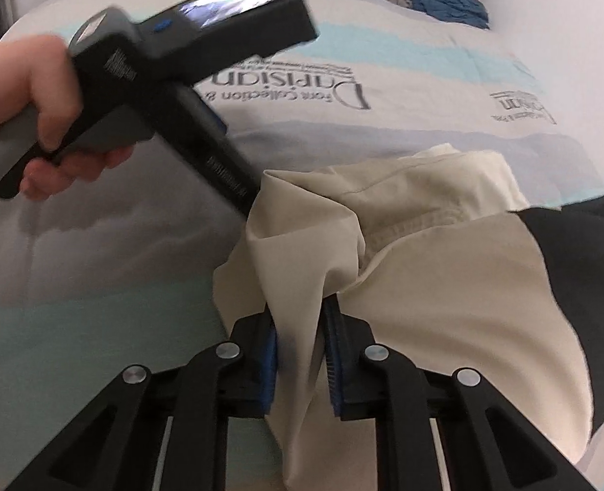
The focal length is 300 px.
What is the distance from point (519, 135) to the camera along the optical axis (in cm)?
44.8

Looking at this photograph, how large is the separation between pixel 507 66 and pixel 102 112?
903 millimetres

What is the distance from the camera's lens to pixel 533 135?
459 mm

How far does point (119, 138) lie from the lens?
132mm

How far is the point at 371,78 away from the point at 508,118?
1.059 feet

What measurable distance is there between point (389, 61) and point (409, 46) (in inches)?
4.80

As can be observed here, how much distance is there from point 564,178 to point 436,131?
0.35 m

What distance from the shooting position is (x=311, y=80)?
350 millimetres

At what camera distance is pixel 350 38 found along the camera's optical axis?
1.427 feet

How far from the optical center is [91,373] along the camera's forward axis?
169 mm

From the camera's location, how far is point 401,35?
0.50 m

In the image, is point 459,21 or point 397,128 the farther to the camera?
point 459,21

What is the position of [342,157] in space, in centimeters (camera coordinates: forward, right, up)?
(30.0, 4.2, 9.1)

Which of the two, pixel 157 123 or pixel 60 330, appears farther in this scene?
pixel 60 330

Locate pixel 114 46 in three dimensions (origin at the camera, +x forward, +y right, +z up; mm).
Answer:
(88, -81, 82)

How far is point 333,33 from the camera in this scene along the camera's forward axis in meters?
0.43

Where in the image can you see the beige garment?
[443, 302]

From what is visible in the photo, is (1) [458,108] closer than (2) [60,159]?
No
